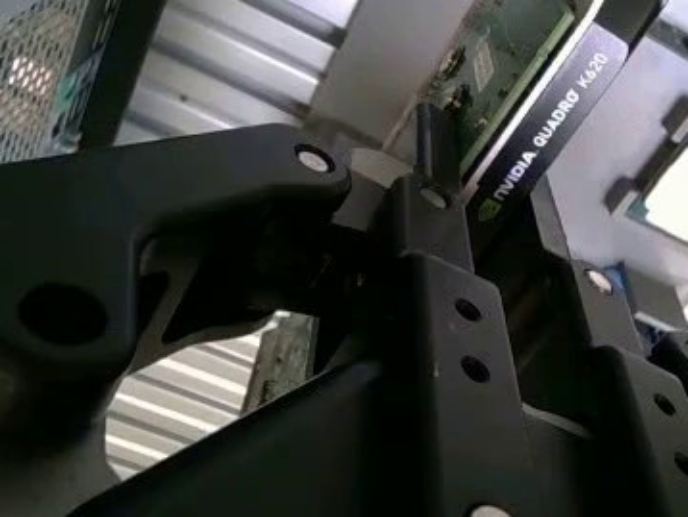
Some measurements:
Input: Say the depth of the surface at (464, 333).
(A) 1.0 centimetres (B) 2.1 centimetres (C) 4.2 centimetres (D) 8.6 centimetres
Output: (D)
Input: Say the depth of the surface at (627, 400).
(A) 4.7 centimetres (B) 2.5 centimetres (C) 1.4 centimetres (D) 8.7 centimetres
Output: (D)
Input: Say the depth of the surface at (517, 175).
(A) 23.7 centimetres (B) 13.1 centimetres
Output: (B)
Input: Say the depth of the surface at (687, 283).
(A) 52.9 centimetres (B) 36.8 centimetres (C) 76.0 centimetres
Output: (B)
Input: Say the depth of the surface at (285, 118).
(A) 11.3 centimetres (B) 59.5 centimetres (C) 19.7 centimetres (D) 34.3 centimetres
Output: (D)
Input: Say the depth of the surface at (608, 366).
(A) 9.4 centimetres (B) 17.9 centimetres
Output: (A)
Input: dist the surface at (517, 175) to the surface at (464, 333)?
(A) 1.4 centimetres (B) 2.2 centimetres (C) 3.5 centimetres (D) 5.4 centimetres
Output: (D)
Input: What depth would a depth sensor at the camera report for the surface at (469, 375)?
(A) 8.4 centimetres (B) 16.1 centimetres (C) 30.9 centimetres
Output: (A)
